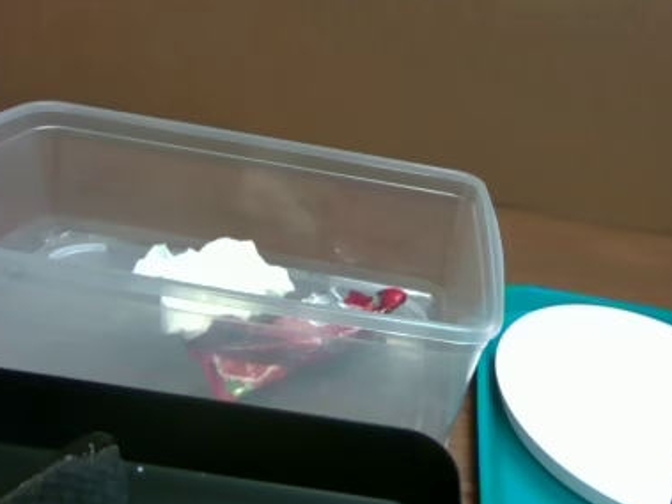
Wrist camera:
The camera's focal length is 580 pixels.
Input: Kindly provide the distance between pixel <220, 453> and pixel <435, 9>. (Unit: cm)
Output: 43.3
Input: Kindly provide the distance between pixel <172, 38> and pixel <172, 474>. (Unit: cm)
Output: 45.4
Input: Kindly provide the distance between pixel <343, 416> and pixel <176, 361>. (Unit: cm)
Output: 8.2
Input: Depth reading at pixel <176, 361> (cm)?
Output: 27.4
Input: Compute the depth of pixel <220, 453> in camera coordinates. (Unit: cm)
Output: 27.9
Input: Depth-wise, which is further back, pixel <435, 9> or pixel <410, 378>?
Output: pixel <435, 9>
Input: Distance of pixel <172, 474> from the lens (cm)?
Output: 28.4
